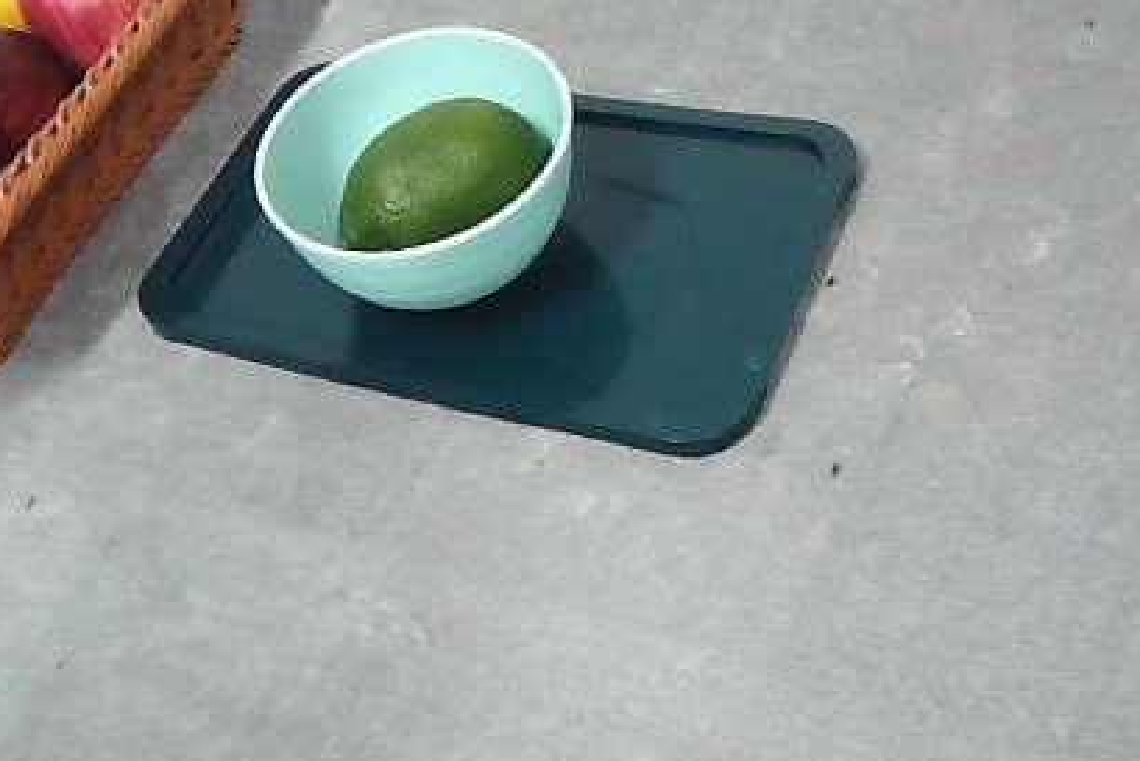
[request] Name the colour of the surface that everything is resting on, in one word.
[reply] Grey
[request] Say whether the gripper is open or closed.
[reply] No gripper is visible
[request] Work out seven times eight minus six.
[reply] Fifty
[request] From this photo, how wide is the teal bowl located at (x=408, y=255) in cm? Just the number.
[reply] 11.6
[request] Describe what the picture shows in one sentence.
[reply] A light teal bowl holding a green fruit sits on a dark tray on a grey surface, with part of a brown woven basket of fruit at the upper left.
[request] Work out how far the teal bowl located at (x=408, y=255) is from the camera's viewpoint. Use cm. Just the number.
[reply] 43.0
